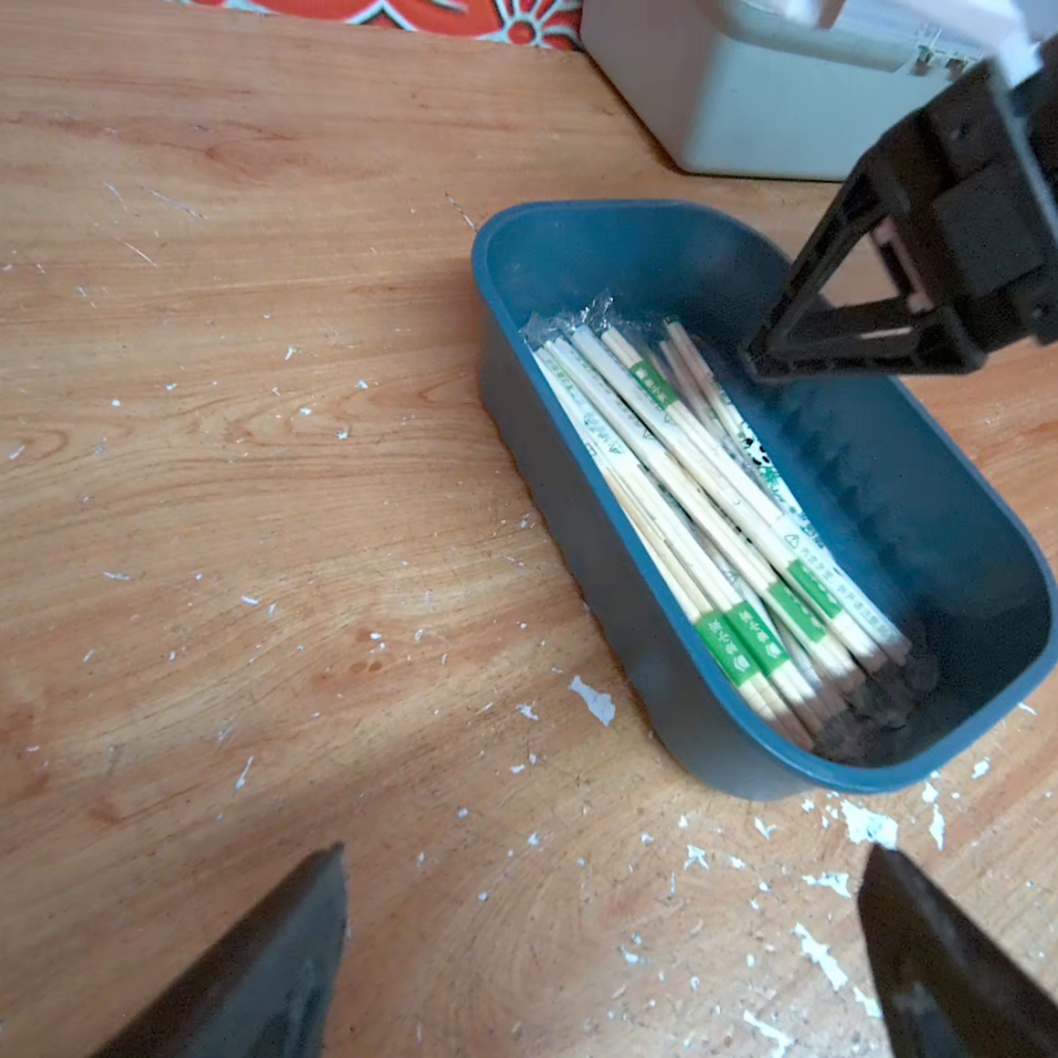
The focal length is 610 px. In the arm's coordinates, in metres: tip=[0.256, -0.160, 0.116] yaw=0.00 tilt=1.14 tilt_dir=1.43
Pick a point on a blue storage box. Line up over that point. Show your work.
Blue storage box: pixel (920, 531)
Spot straight below the gripper: (492, 947)
Offset right in the image ≈ 0.170 m
Offset up in the image ≈ 0.147 m
Image right, in the arm's axes = (cos(yaw), sin(yaw)) = (cos(0.00), sin(0.00)) = (1.000, 0.000)
Image up, in the arm's axes = (-sin(yaw), cos(yaw)) = (0.000, 1.000)
Move = offset right × image right + offset up × image up = 0.170 × (1.000, 0.000) + 0.147 × (0.000, 1.000) = (0.170, 0.147) m
New position = tip + move = (0.256, -0.160) + (0.170, 0.147) = (0.426, -0.013) m
Distance to move = √(0.170² + 0.147²) = 0.225 m
Lined up to begin with (within 0.02 m)? 0.225 ≥ 0.02, so no
